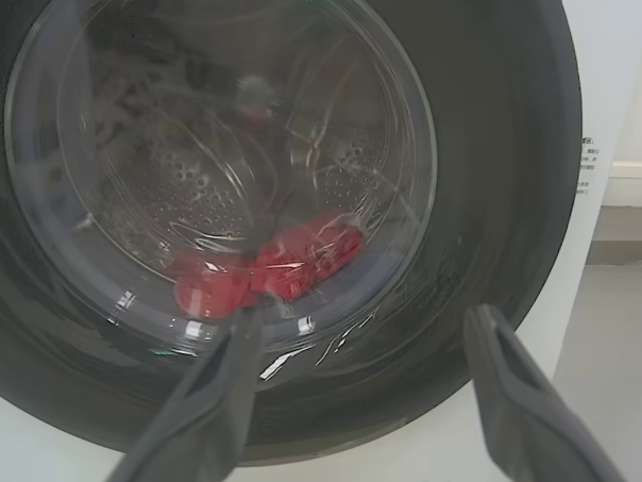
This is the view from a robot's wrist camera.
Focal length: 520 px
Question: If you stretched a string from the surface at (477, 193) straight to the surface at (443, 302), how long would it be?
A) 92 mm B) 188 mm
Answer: A)

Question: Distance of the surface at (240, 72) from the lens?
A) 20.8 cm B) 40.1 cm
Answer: B)

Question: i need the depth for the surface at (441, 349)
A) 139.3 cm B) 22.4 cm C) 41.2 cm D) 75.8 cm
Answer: C)

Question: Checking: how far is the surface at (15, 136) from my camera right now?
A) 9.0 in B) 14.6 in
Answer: B)

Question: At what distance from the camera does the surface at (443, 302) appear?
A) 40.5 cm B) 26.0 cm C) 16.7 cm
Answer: A)

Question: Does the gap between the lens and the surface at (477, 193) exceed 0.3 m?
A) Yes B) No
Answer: A)

